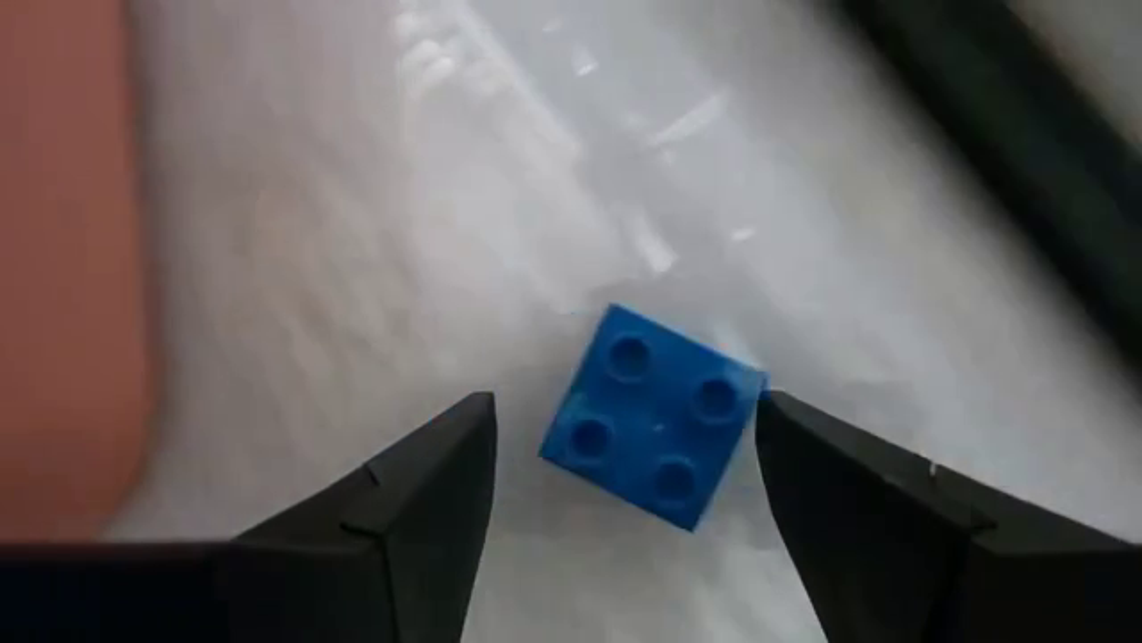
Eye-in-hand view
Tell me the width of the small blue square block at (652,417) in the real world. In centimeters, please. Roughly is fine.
about 3 cm
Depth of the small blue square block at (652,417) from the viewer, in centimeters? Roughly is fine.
about 10 cm
